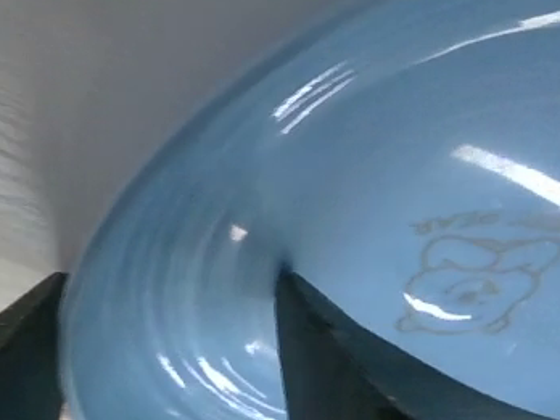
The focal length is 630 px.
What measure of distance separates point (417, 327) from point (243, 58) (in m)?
0.090

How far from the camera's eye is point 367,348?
0.102 m

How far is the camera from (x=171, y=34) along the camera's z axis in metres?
0.111

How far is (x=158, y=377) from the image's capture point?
0.504 feet

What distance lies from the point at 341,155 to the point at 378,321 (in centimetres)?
5.6

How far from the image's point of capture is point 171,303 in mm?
143

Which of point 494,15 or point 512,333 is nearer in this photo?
point 494,15

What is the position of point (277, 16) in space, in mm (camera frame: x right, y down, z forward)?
(-1, -34, 112)

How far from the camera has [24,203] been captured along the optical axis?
0.429ft

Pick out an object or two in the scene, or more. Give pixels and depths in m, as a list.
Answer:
- round light blue plate [401, 211]: 0.142 m

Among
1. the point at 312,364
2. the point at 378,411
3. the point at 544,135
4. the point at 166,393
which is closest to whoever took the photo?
the point at 378,411

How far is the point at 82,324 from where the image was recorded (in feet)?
0.441

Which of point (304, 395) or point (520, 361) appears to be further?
point (520, 361)

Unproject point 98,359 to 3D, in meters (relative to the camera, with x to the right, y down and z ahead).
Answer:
(-0.042, 0.034, 0.141)

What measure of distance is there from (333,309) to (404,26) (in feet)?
0.173

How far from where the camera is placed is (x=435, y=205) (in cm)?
14.2

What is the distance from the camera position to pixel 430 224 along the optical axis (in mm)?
146

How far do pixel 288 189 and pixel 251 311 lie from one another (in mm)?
36
